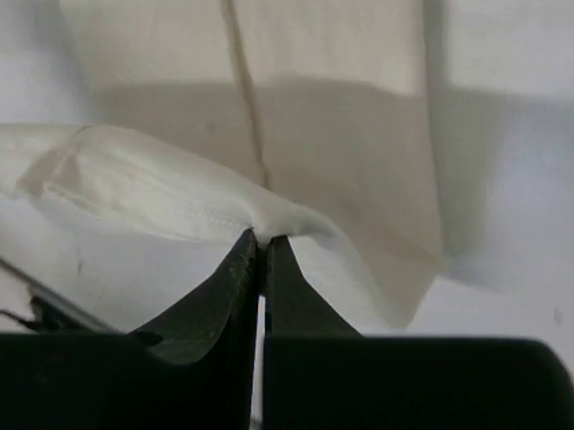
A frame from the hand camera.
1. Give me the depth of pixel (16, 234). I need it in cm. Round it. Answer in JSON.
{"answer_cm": 59}
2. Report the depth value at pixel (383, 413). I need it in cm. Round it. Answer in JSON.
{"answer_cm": 3}
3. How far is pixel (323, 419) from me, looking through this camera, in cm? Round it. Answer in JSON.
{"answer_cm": 3}
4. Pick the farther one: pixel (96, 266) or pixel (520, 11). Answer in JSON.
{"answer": "pixel (96, 266)"}
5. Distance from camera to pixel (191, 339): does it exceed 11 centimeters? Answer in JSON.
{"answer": false}
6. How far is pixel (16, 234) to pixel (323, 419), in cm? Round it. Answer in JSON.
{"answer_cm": 64}
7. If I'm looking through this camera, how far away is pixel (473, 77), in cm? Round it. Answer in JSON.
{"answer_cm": 20}
